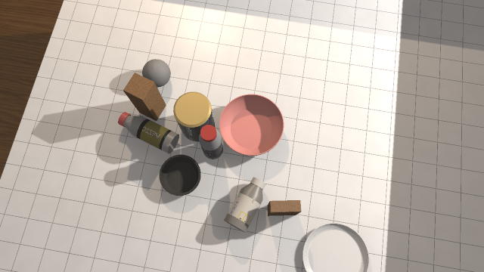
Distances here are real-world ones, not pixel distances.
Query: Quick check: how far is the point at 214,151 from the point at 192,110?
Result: 3.6 in
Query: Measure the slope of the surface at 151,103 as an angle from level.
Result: 90 degrees
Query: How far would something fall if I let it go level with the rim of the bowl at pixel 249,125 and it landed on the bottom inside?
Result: 1.3 in
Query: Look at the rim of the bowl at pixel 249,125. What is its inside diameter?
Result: 5.2 in
